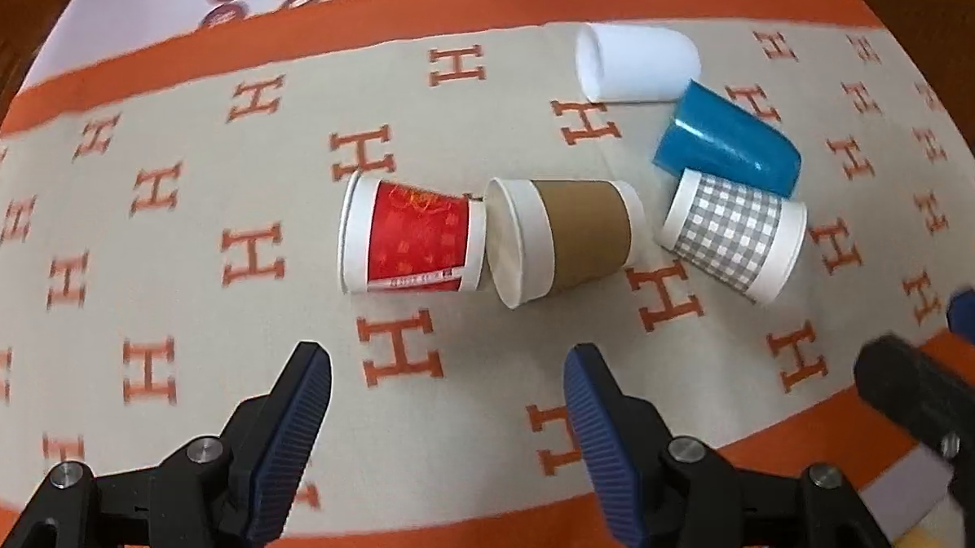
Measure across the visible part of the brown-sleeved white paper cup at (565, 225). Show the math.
True span ~ 6.3 cm
Opposite edges: (564, 180), (567, 289)
Apparent span = sqrt((567 - 564)**2 + (289 - 180)**2) = 109 px
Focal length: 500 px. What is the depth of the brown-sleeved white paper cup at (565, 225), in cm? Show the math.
Distance = focal length * true span / apparent span = 500 * 6.3 / 109 = 28.9 cm
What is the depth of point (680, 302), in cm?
31.0
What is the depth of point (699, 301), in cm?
31.0
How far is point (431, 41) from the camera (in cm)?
43.8
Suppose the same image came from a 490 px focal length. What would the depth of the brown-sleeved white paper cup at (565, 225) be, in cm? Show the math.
Distance = focal length * true span / apparent span = 490 * 6.3 / 109 = 28.3 cm
